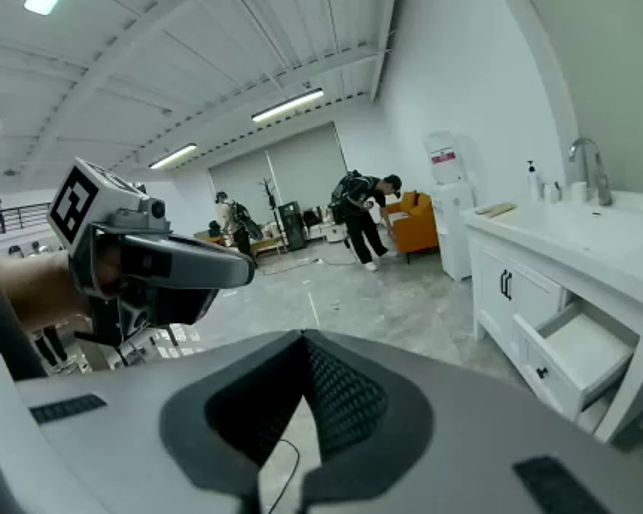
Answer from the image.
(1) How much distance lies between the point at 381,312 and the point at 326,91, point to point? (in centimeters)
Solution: 378.2 centimeters
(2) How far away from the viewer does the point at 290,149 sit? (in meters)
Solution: 4.159 meters
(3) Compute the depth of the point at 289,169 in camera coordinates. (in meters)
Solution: 4.281 meters
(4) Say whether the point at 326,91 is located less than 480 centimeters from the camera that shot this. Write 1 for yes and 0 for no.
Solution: 1
